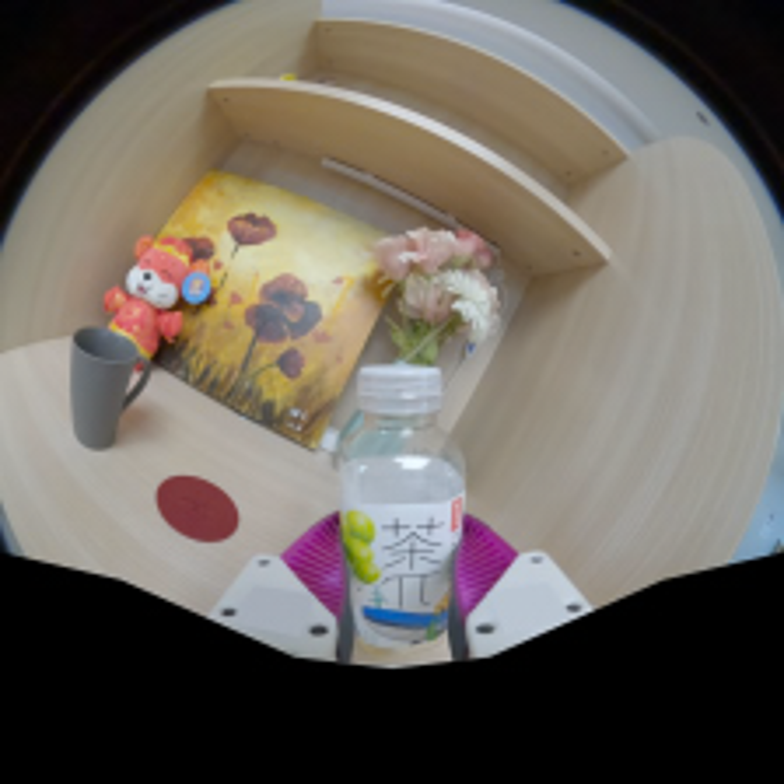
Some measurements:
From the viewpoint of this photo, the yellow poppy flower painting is 48 cm away.
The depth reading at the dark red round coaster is 23 cm.
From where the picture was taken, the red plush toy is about 35 cm away.
